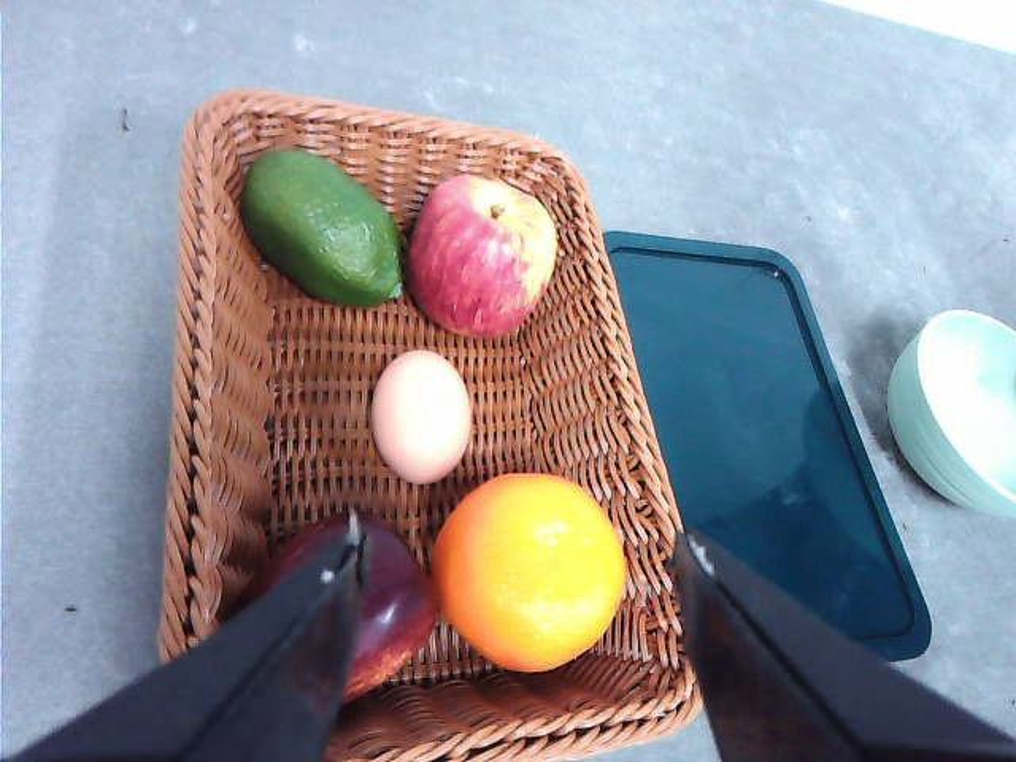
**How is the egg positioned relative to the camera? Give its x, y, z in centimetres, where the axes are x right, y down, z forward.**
(-4.6, 1.4, 31.0)

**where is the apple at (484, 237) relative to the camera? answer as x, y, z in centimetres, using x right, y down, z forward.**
(-2.0, -6.5, 32.6)

